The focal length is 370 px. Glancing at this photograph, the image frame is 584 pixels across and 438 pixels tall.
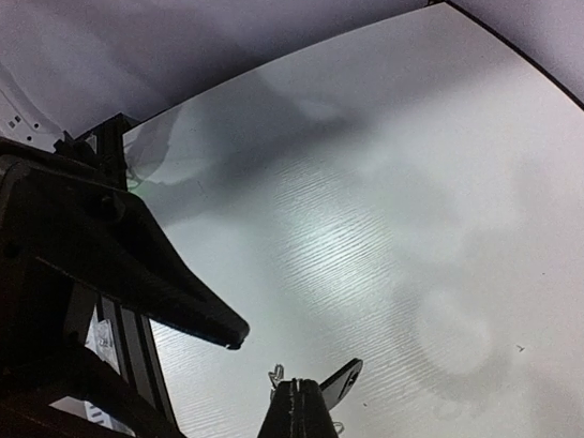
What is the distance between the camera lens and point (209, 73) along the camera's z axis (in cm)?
66.0

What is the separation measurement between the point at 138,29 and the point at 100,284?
1.968 ft

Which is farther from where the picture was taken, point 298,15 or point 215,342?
point 298,15

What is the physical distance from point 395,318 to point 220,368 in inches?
7.76

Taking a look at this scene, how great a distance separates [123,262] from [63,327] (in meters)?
0.063

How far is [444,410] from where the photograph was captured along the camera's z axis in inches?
12.03

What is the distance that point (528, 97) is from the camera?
0.463 meters

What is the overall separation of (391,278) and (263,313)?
14.6 cm

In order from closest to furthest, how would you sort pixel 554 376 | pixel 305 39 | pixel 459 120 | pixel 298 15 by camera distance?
1. pixel 554 376
2. pixel 459 120
3. pixel 298 15
4. pixel 305 39

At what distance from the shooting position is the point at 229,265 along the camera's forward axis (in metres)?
0.437

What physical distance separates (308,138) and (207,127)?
0.172 m

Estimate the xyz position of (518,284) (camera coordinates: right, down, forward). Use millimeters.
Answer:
(246, 73, 345)

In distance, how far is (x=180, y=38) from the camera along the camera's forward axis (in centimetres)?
57.8

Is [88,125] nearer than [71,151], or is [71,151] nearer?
[71,151]

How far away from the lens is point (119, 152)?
59.2 centimetres

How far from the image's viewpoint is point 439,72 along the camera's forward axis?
1.721 feet

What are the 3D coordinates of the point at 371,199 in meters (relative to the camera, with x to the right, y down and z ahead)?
(0.096, -0.023, 0.439)

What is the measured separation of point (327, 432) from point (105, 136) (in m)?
0.693

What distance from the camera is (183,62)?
0.619 meters

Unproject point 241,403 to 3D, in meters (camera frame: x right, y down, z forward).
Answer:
(-0.054, 0.195, 0.354)

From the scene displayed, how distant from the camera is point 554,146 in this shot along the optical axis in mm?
414

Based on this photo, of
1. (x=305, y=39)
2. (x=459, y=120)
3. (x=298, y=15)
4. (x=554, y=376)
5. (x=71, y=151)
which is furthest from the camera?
(x=305, y=39)

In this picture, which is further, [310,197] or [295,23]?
[295,23]
